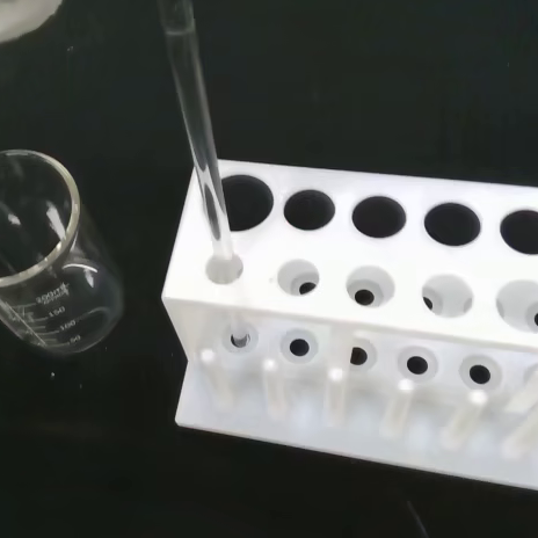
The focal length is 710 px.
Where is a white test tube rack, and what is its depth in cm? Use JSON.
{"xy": [408, 326], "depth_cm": 26.6}
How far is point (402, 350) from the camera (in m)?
0.348
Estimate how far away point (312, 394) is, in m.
0.343
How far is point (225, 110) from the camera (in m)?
0.438
